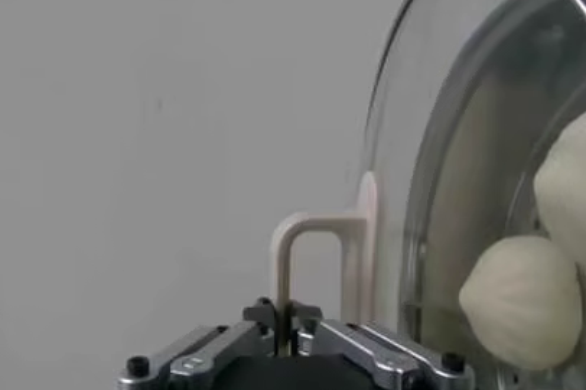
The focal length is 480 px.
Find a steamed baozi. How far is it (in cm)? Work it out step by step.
Position in the image: (518, 293)
Edges: (520, 237), (520, 367)
Span in pixels = 367 - 237 = 130 px
Actual span: about 7.4 cm
Distance = focal length * actual span / span in pixels = 480 * 7.4 / 130 = 27.3 cm
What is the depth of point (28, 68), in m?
0.553
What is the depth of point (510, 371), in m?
0.316
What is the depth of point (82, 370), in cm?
52.0
